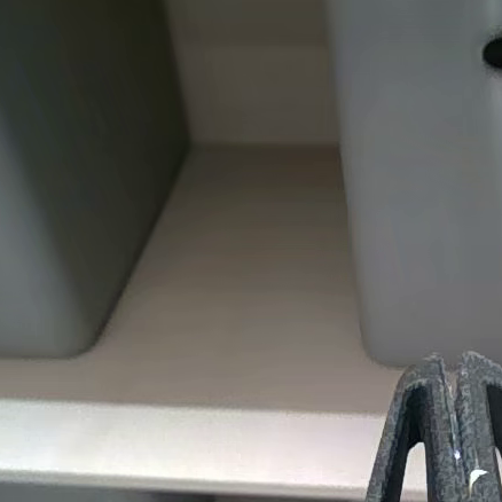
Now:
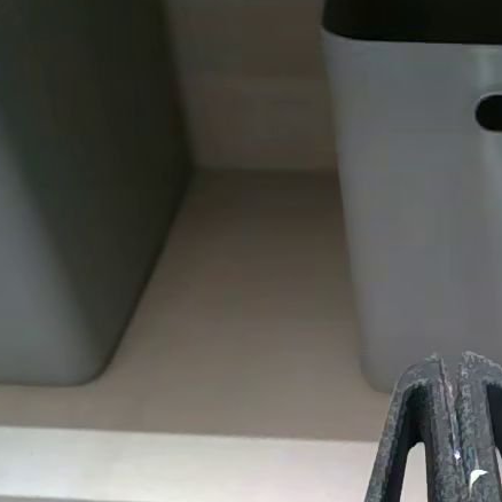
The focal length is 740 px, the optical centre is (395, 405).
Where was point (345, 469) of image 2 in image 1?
[345, 442]
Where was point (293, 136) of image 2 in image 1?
[292, 108]
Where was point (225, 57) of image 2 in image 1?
[221, 24]
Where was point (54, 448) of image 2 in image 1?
[41, 422]
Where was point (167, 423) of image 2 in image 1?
[160, 396]
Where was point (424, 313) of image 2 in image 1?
[428, 278]
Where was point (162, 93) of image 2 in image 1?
[155, 60]
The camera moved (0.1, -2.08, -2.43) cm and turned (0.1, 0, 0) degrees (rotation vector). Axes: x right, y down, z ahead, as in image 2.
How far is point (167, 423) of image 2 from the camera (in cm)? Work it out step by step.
Match in image 1: (160, 396)
Lens distortion: small
Without the rotation = (160, 396) rotated by (-0.1, 0, 0) degrees = (160, 397)
Shift in y = 397 − 423 = -26 px
Pixels from centre = 397 − 405 = -8 px
Depth = (focal length × move down − pixels from centre × move ahead) ÷ shift = (740 × (-2.08) − (-8) × (-2.43)) ÷ (-26) = (-1539.2 − 19.44) ÷ (-26) = -1558.64 ÷ (-26) = 59.9 cm
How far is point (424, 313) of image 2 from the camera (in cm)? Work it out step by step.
Match in image 1: (428, 278)
Lens distortion: small
Without the rotation = (428, 278) rotated by (-0.1, 0, 0) degrees = (428, 279)
Shift in y = 279 − 313 = -34 px
Pixels from centre = 279 − 405 = -126 px
Depth = (focal length × move down − pixels from centre × move ahead) ÷ shift = (740 × (-2.08) − (-126) × (-2.43)) ÷ (-34) = (-1539.2 − 306.18) ÷ (-34) = -1845.38 ÷ (-34) = 54.3 cm
